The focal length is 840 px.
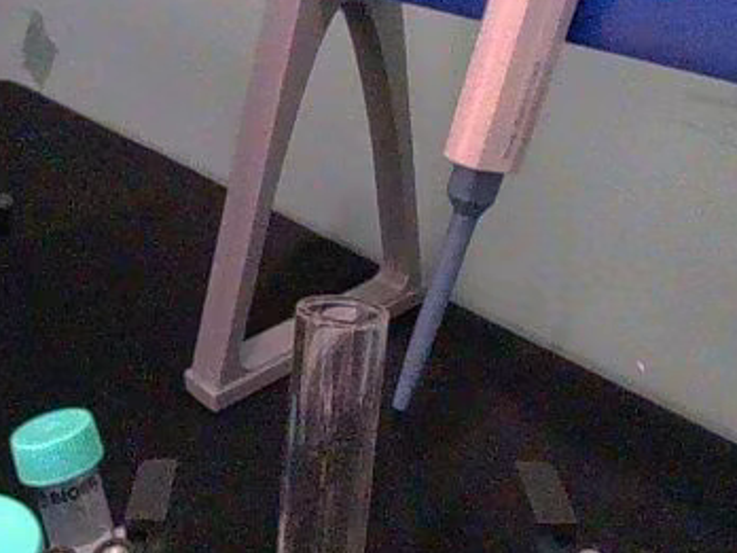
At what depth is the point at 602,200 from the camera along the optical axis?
43.2 centimetres

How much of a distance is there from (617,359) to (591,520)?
11.3 cm

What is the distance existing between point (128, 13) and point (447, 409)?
1.428 feet

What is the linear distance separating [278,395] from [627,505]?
172 mm

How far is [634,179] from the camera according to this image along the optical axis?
41.7cm

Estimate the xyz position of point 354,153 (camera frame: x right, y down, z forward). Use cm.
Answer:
(-0.9, -8.0, 54.1)

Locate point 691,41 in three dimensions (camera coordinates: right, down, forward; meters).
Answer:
(0.097, -0.071, 0.254)

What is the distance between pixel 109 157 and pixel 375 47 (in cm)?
35.2

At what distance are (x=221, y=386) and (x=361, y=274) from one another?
0.508ft

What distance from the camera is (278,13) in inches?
13.95

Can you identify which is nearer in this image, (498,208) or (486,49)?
(486,49)

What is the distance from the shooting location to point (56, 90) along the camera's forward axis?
0.783 metres

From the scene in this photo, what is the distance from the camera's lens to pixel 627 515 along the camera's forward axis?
0.375 m

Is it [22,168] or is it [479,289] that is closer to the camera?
[479,289]

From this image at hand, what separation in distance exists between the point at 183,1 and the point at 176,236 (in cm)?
18.4

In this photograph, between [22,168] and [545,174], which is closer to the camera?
[545,174]

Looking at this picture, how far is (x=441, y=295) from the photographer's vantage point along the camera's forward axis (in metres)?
0.298

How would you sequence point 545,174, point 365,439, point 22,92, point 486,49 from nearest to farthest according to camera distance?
point 365,439 → point 486,49 → point 545,174 → point 22,92

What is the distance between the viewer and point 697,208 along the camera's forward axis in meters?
0.401

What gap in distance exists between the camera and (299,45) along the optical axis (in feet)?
1.168

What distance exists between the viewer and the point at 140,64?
67.4 cm

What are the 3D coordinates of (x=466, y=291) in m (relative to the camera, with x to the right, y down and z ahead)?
(0.059, 0.008, 0.512)

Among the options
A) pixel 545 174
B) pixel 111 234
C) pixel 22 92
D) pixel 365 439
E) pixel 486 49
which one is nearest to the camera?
pixel 365 439
